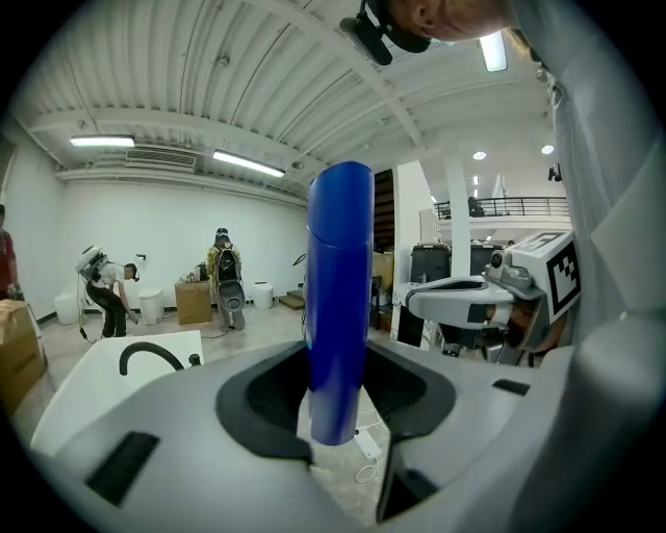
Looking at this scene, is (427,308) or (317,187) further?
(427,308)

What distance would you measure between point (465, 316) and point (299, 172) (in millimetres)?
3385

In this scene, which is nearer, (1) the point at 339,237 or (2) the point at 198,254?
(1) the point at 339,237

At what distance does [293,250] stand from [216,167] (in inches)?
103.17

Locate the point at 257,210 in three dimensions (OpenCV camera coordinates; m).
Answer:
(-1.747, -1.295, 3.340)

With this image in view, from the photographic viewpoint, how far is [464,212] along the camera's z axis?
1459mm

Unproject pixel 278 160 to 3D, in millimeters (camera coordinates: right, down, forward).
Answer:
(-997, -1938, 2482)

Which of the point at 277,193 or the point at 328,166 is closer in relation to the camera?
the point at 328,166

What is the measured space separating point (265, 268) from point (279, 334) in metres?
1.971

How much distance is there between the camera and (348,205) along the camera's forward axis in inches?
2.46

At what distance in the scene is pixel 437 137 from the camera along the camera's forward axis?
1.521 m

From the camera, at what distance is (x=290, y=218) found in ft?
12.984

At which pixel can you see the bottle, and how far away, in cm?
[340, 303], 6.5 cm

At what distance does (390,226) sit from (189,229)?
4.445 meters

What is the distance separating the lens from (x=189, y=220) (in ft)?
7.786

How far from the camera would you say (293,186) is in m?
3.514

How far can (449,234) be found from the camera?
5.952 meters

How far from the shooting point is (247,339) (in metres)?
1.815
